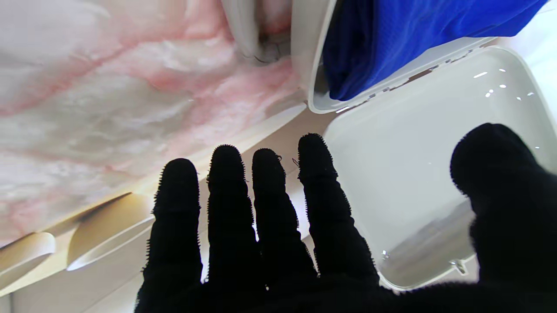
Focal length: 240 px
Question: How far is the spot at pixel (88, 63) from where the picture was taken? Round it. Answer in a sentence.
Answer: Along the camera's viewing axis, the spot at pixel (88, 63) is 15 centimeters out.

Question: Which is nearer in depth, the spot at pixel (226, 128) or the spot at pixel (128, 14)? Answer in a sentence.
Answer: Of the spot at pixel (128, 14) and the spot at pixel (226, 128), the one nearer the lens is the spot at pixel (128, 14).

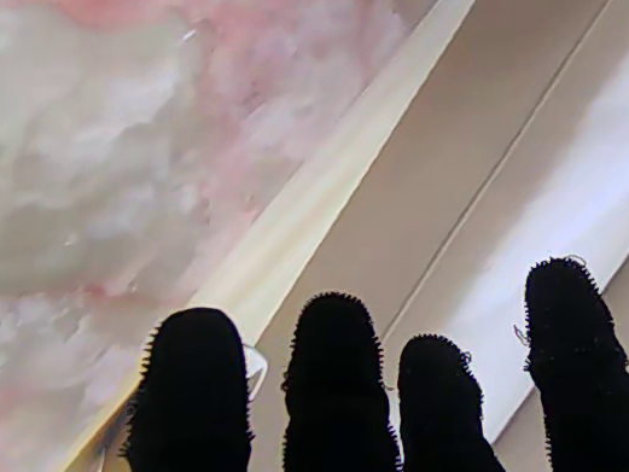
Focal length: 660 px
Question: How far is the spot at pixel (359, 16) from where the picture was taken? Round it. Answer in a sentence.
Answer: Along the camera's viewing axis, the spot at pixel (359, 16) is 33 centimeters out.

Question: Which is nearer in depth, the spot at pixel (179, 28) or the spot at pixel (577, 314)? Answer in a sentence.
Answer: Of the spot at pixel (577, 314) and the spot at pixel (179, 28), the one nearer the lens is the spot at pixel (577, 314).

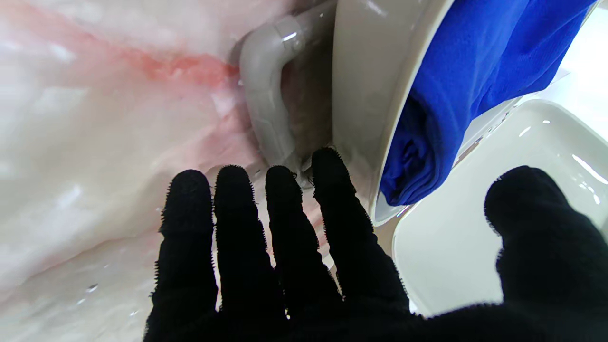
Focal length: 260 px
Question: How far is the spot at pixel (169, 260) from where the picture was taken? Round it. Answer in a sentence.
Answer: Along the camera's viewing axis, the spot at pixel (169, 260) is 9 centimeters out.

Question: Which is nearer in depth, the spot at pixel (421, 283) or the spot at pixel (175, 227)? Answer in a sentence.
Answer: Of the spot at pixel (175, 227) and the spot at pixel (421, 283), the one nearer the lens is the spot at pixel (175, 227).

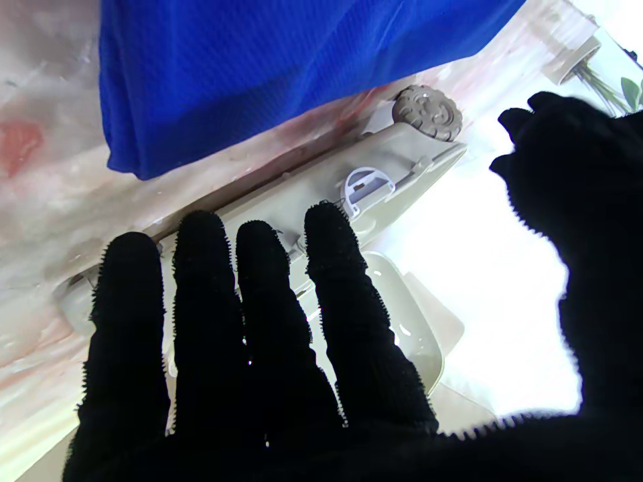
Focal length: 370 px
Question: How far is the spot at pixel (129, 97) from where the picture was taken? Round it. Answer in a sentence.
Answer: Along the camera's viewing axis, the spot at pixel (129, 97) is 8 centimeters out.

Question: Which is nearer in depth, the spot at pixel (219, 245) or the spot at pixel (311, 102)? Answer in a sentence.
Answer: Of the spot at pixel (311, 102) and the spot at pixel (219, 245), the one nearer the lens is the spot at pixel (219, 245).

